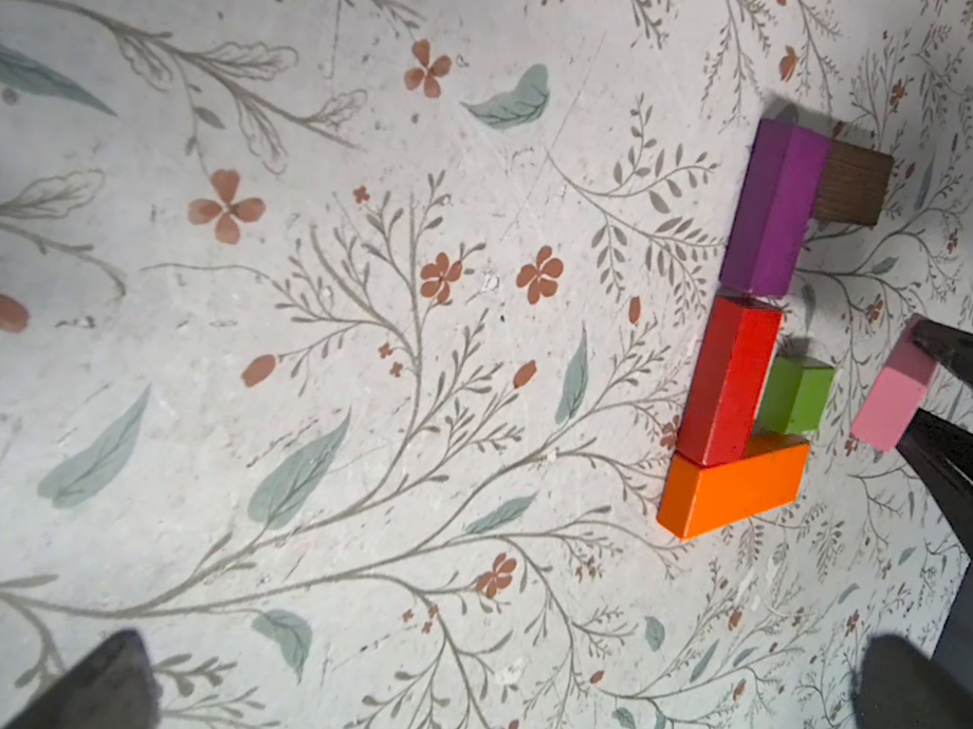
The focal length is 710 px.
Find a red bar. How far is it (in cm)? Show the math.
Location: (734, 362)
Endpoints: (706, 466), (751, 301)
Size in the image = √((751 − 706)² + (466 − 301)²) = 171 px
Real size ≈ 6.1 cm
Distance = focal length × real size ÷ size in the image = 710 × 6.1 ÷ 171 = 25.3 cm
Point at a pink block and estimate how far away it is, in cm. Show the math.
Location: (896, 397)
Endpoints: (870, 445), (922, 349)
Size in the image = √((922 − 870)² + (445 − 349)²) = 109 px
Real size ≈ 3.7 cm
Distance = focal length × real size ÷ size in the image = 710 × 3.7 ÷ 109 = 24.1 cm
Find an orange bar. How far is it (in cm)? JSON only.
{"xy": [713, 494], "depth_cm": 27.7}
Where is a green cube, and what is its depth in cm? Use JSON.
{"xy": [797, 385], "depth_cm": 30.3}
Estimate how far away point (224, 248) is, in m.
0.148
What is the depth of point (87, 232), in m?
0.131
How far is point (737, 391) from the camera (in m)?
0.268
